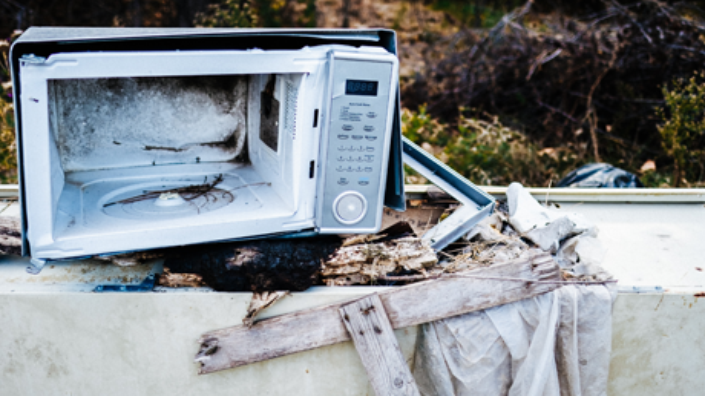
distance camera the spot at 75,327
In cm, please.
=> ~87.2 centimetres.
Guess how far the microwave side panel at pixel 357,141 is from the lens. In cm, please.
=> ~86.1 centimetres.
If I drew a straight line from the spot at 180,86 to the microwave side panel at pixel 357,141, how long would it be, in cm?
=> ~30.9 centimetres.
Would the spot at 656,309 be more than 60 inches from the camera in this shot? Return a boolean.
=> False
